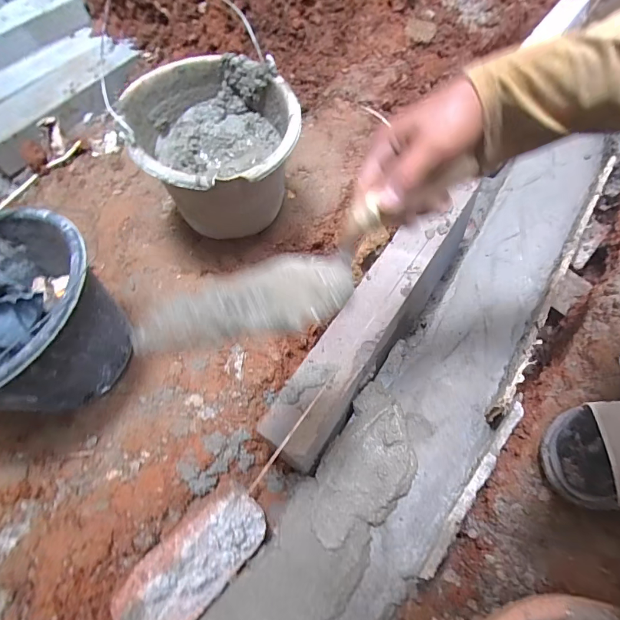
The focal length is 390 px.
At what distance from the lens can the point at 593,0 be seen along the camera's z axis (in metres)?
1.102

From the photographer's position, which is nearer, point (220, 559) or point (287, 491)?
point (220, 559)

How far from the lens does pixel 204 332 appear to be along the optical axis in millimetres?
255

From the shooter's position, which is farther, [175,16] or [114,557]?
[175,16]

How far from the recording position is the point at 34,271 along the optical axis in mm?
611

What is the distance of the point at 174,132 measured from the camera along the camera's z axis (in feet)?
2.175

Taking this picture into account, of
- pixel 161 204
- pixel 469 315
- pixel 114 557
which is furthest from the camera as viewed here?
pixel 161 204

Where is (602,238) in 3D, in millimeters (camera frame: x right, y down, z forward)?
(576, -141, 761)

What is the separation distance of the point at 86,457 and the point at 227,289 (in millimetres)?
441

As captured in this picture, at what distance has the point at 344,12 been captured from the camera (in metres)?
0.910

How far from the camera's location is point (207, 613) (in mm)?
461

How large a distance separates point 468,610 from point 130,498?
433 mm

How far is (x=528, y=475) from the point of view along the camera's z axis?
18.26 inches

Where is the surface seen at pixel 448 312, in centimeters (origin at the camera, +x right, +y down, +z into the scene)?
(23.0, 0.3, 64.3)

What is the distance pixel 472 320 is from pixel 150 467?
0.529 m

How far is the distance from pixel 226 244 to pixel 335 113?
393 millimetres

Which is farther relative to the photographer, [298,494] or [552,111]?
[298,494]

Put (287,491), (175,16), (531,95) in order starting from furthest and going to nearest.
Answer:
(175,16) > (287,491) > (531,95)

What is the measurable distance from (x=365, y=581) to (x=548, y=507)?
232mm

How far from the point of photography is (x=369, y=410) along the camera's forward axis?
21.67 inches

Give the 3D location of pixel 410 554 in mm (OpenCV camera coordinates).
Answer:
(124, 301, 474)

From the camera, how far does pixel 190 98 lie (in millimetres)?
668

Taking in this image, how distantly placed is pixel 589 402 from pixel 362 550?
0.341m
